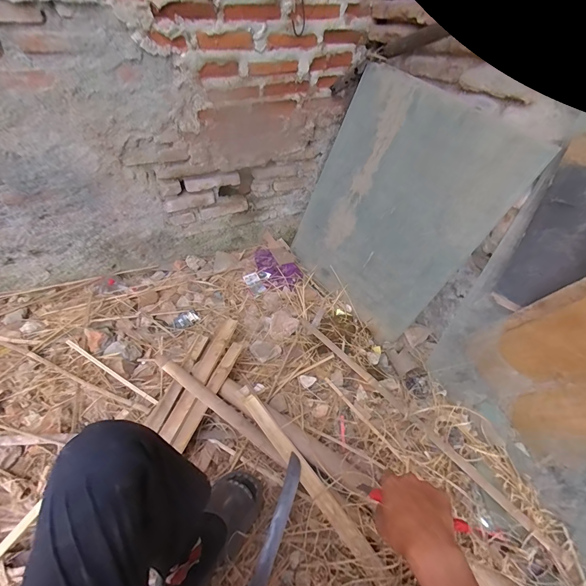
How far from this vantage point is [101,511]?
369 millimetres

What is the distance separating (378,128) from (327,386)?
0.861 metres

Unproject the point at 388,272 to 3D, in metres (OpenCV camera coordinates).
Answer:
(0.331, -0.073, 1.103)

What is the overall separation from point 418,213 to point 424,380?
1.727 feet

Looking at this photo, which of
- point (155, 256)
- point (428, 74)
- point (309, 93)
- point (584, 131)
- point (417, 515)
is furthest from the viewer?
point (155, 256)

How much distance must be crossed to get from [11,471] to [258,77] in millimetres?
1348

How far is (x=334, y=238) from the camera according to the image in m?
1.268

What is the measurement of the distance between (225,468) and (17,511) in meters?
0.473

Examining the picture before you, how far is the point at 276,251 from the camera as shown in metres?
1.483

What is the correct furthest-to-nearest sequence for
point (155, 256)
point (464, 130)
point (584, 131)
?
1. point (155, 256)
2. point (464, 130)
3. point (584, 131)

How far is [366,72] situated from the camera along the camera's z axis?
1.061 meters

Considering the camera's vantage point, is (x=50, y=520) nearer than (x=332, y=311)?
Yes

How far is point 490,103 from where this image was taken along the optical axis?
2.677 feet

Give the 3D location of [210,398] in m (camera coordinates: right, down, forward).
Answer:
(-0.234, 0.299, 0.903)

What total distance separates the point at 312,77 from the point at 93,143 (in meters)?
0.772

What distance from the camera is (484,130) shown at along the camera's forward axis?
2.707 ft

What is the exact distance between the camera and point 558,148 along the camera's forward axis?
71.0cm

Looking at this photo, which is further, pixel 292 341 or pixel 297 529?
pixel 292 341

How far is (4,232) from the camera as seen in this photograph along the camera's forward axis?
1.051 metres

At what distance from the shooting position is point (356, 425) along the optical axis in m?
0.953

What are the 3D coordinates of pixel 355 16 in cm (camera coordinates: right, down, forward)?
(20.9, -92.0, 105.3)

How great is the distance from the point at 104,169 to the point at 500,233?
1233mm

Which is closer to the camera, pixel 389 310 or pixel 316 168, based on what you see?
pixel 389 310
